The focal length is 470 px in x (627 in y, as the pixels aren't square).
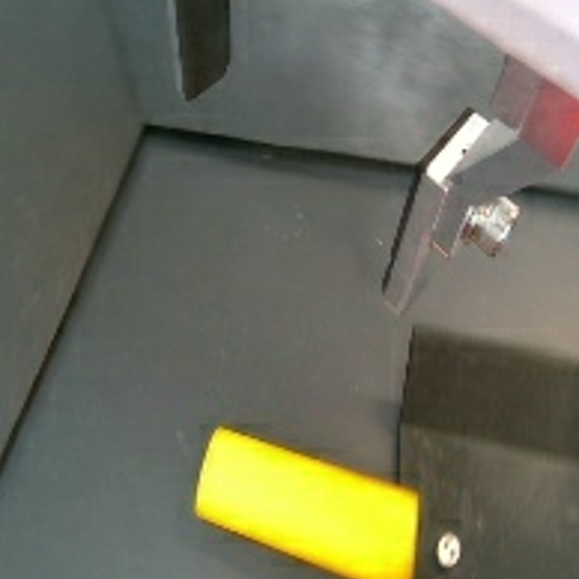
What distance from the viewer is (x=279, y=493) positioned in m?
0.219

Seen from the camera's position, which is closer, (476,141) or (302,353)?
(476,141)

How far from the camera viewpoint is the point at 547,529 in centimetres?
23.3

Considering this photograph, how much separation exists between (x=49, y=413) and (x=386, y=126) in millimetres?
261

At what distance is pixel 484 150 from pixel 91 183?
275 mm

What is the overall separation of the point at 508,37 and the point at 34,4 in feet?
1.080

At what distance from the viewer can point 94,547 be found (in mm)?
231

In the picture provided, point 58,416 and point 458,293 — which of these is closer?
point 58,416

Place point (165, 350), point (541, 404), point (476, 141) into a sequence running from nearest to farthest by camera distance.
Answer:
point (476, 141)
point (541, 404)
point (165, 350)

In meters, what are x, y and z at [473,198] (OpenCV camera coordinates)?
(0.042, -0.016, 0.109)

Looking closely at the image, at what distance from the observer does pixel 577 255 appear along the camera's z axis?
315 mm

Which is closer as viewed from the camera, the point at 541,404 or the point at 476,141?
the point at 476,141

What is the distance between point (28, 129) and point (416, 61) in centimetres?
26.2

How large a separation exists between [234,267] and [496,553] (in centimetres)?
18.7

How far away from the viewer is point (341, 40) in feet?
1.087

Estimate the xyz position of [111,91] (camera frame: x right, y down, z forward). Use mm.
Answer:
(-133, -111, 337)

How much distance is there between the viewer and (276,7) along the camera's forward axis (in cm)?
33.3

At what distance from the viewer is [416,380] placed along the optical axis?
249mm

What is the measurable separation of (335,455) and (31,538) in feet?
0.522

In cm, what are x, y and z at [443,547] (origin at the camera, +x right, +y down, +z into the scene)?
(7.1, 8.9, 22.3)

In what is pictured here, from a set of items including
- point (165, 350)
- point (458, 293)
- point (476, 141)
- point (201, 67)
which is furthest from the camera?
point (458, 293)

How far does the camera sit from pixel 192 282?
0.302 m

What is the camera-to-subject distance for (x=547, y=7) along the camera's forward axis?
0.205 ft
